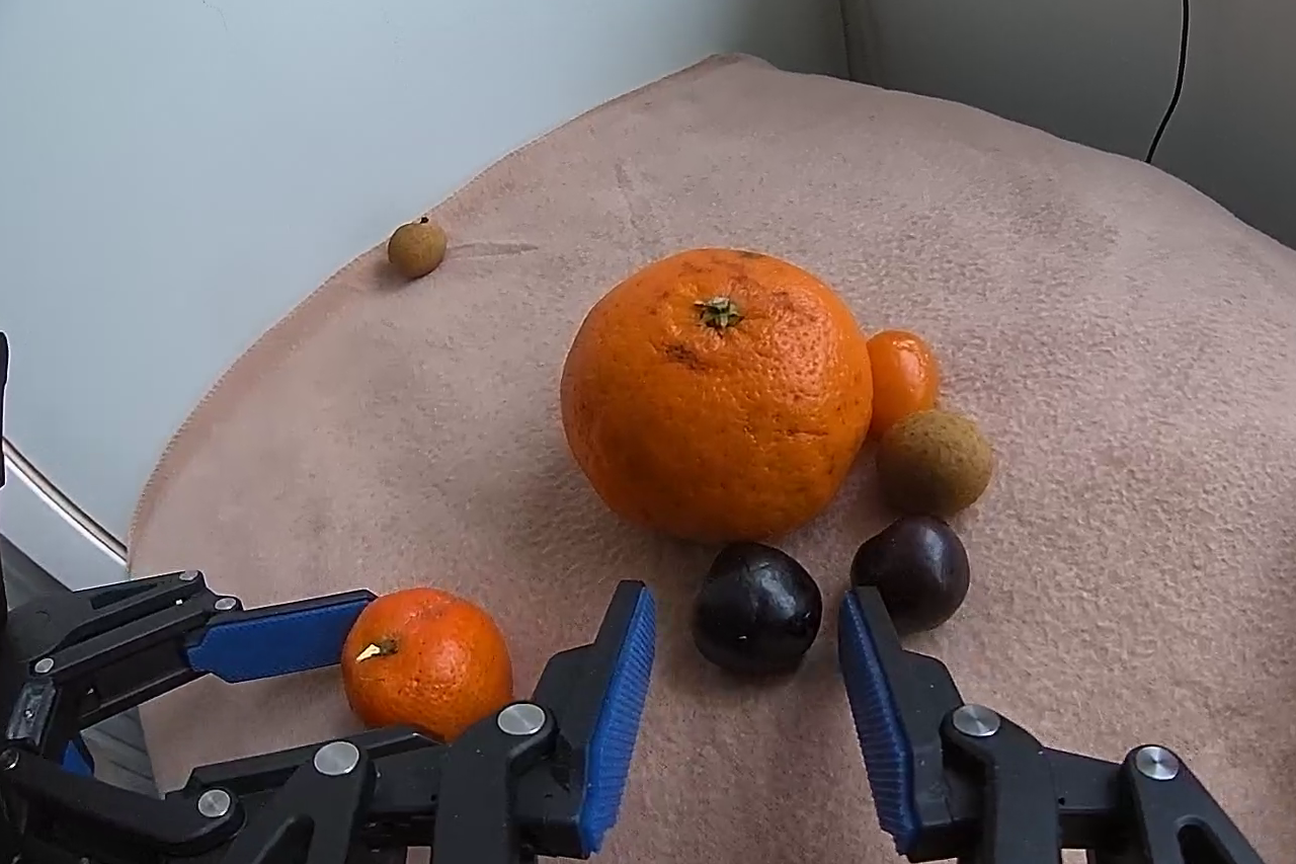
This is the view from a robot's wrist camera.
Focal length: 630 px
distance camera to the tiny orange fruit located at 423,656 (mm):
113
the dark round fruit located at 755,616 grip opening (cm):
2.5
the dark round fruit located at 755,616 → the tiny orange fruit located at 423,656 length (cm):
7.0
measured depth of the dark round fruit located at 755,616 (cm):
12.0
